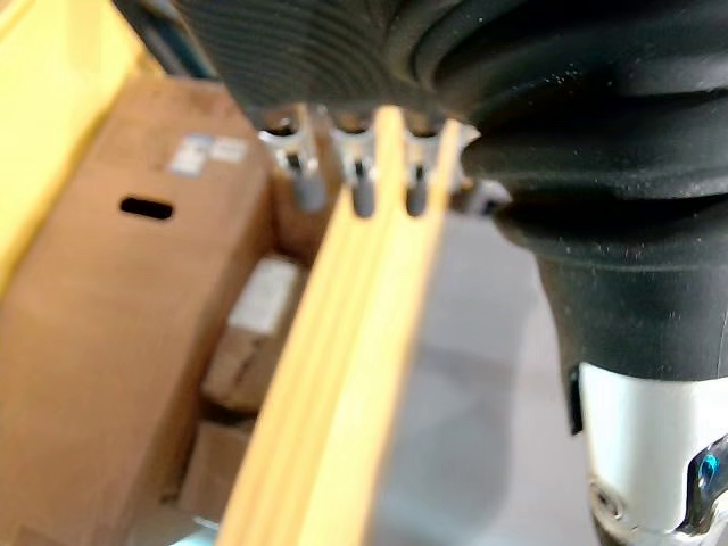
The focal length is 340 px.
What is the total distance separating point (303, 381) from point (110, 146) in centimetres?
50.2

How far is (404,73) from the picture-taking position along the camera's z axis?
7.1cm

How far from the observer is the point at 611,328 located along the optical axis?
0.187ft

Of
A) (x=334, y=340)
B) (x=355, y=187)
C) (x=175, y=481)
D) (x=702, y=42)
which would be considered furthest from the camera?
(x=175, y=481)

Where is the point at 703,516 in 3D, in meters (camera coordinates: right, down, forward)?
(0.058, 0.041, 0.061)

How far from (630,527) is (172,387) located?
440 millimetres

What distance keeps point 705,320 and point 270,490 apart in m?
0.228

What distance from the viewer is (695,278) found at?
4.8 centimetres

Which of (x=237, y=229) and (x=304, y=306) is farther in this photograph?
(x=237, y=229)

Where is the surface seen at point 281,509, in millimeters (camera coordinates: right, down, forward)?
(-56, 132, 206)

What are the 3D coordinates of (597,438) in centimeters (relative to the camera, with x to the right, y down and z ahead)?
(4.3, 2.9, 6.7)

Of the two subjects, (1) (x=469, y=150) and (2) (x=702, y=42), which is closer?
(2) (x=702, y=42)

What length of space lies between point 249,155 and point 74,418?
0.382 metres

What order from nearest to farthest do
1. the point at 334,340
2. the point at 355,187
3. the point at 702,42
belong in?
1. the point at 702,42
2. the point at 355,187
3. the point at 334,340

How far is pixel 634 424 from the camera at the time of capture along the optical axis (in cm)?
6.0

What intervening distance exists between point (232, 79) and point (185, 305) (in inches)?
15.80

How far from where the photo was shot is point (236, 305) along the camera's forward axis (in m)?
0.466

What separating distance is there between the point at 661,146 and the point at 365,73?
0.057 meters

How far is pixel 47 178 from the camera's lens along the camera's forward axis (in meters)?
0.464

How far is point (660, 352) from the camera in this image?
5.4 centimetres

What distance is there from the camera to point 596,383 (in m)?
0.063

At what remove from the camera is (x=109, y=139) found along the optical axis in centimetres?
50.0

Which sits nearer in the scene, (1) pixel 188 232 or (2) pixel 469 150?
(2) pixel 469 150
